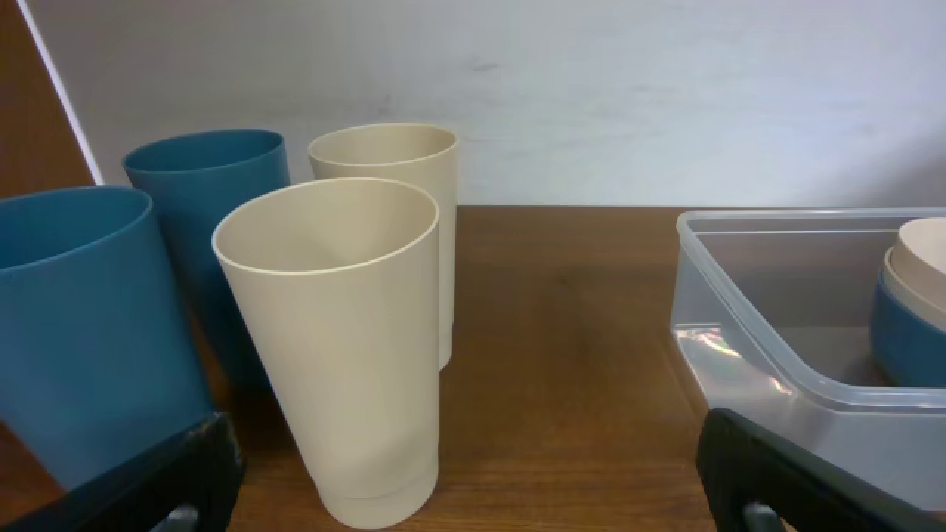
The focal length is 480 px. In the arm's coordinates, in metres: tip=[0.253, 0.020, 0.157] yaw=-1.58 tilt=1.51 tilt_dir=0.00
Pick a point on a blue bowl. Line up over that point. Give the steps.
Blue bowl: pixel (908, 342)
Going straight down, the gripper lands: below the picture
Offset right in the picture ≈ 0.268 m
Offset up in the picture ≈ 0.170 m
Picture right, in the arm's axes = (cos(yaw), sin(yaw)) = (cos(-1.58), sin(-1.58)) = (-0.009, -1.000)
Picture up, in the arm's axes = (-sin(yaw), cos(yaw)) = (1.000, -0.009)
Move = offset right · picture right + offset up · picture up = 0.268 · (-0.009, -1.000) + 0.170 · (1.000, -0.009) = (0.168, -0.270) m
Target = tip + move = (0.253, 0.020) + (0.168, -0.270) = (0.421, -0.250) m
Distance to move = √(0.168² + (-0.270)²) = 0.318 m
Already lined up (within 0.02 m)? 0.318 ≥ 0.02, so no
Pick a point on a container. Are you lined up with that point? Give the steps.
Container: pixel (779, 266)
Going straight down, the gripper lands: below the picture
Offset right in the picture ≈ 0.234 m
Offset up in the picture ≈ 0.258 m
Picture right, in the arm's axes = (cos(yaw), sin(yaw)) = (cos(-1.58), sin(-1.58)) = (-0.009, -1.000)
Picture up, in the arm's axes = (-sin(yaw), cos(yaw)) = (1.000, -0.009)
Move = offset right · picture right + offset up · picture up = 0.234 · (-0.009, -1.000) + 0.258 · (1.000, -0.009) = (0.256, -0.236) m
Target = tip + move = (0.253, 0.020) + (0.256, -0.236) = (0.509, -0.216) m
Distance to move = √(0.256² + (-0.236)²) = 0.348 m
Lined up (within 0.02 m)? 0.348 ≥ 0.02, so no
